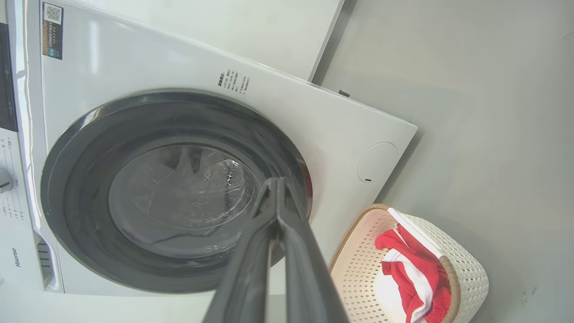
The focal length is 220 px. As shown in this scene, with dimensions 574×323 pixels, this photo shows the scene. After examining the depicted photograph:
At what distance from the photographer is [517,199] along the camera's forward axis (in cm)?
35.6

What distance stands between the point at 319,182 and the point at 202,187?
0.892 feet

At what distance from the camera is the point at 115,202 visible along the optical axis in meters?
0.43

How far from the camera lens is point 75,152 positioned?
350 millimetres

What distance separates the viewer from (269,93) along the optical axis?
409 mm

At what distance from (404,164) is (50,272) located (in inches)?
34.70

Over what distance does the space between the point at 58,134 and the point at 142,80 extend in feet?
0.55

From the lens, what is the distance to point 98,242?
44.3cm

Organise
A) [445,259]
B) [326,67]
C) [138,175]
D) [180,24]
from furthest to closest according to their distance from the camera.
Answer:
[326,67]
[180,24]
[138,175]
[445,259]

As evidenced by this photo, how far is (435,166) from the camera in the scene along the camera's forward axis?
50.2cm

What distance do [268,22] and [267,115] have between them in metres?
0.64

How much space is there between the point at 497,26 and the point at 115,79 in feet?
2.36

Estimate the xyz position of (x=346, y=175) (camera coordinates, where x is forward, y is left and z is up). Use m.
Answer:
(0.539, -0.145, 0.006)

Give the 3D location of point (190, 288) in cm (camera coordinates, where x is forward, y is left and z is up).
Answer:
(54.8, 24.3, -27.9)

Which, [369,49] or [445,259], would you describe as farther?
[369,49]

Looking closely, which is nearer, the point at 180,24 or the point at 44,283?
the point at 44,283

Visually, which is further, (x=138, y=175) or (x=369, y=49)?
(x=369, y=49)

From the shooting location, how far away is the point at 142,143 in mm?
384

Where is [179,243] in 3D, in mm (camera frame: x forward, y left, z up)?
(542, 267, -162)

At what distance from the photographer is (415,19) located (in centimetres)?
62.4

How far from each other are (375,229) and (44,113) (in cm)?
65.5

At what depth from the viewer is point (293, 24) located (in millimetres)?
869

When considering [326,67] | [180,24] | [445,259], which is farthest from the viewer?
[326,67]
